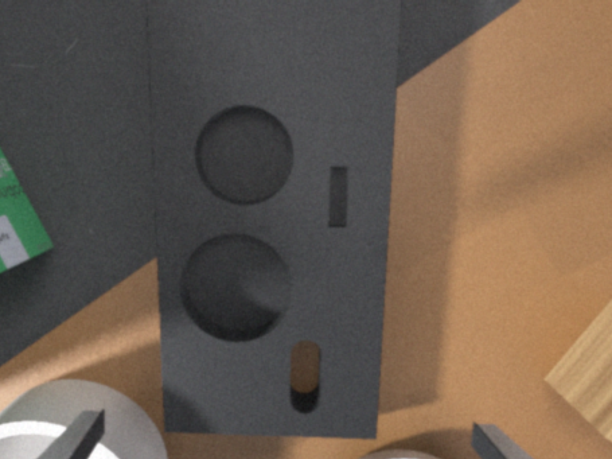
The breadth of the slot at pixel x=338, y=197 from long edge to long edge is 0.7 centimetres.
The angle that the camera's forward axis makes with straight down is 11°.
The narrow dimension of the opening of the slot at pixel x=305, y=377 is 1.2 centimetres.
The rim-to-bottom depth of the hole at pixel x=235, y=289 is 1.3 centimetres.
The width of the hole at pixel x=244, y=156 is 3.6 centimetres.
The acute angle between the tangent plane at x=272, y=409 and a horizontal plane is 0°.
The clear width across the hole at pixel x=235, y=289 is 4.4 centimetres.
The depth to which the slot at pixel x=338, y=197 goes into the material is 0.6 centimetres.
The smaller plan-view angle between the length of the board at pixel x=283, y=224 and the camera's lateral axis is 89°.
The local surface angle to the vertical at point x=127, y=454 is 0°.
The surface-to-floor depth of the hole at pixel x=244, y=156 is 1.3 centimetres.
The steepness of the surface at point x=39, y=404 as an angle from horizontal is 89°.
